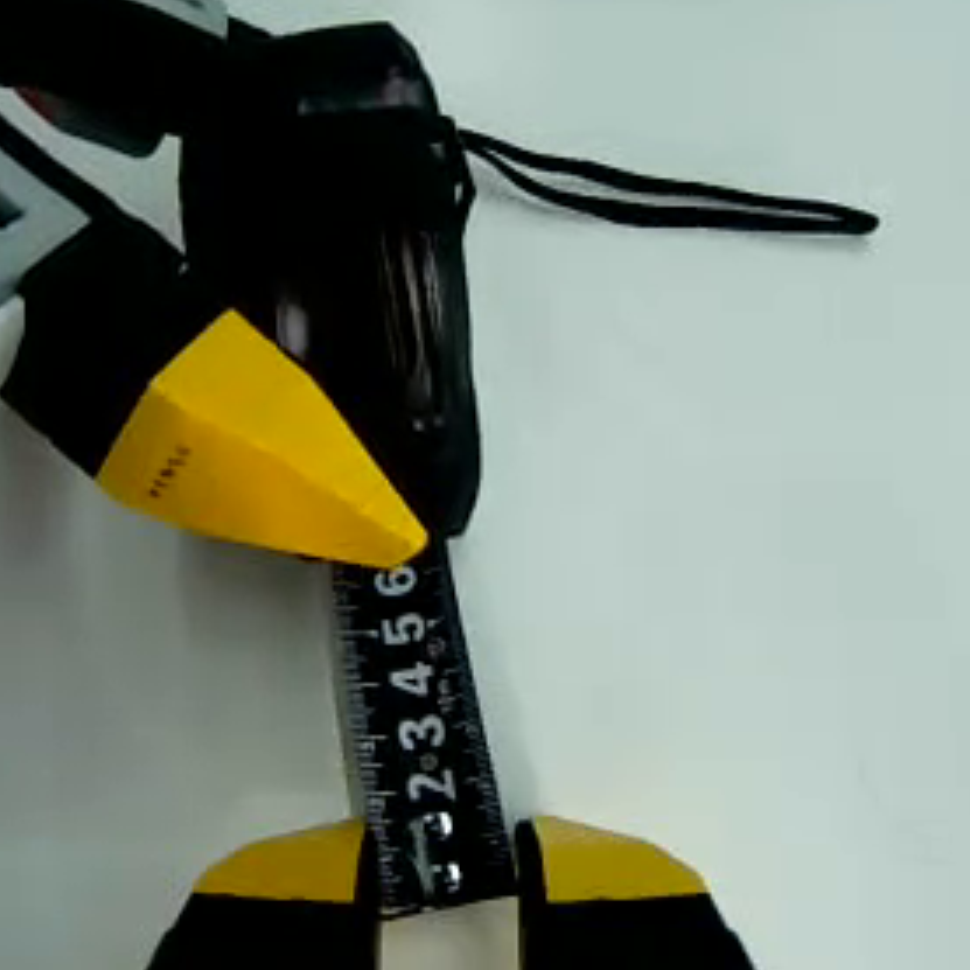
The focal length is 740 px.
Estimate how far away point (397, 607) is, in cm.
13.1
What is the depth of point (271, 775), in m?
0.131
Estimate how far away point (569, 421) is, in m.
0.166
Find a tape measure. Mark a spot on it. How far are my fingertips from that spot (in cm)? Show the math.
Where the fingertips would meet: pixel (478, 815), depth ≈ 12.5 cm
Tape measure: pixel (418, 751), depth ≈ 11.8 cm
Ahead = object depth - fingertip depth = 11.8 - 12.5 = -0.7 cm
Right of the fingertips ≈ -1.0 cm
Down from the fingertips ≈ -1.6 cm
Distance = √(ahead² + right² + down²) = √((-0.7)² + (-1.0)² + (-1.6)²) = 2.0 cm
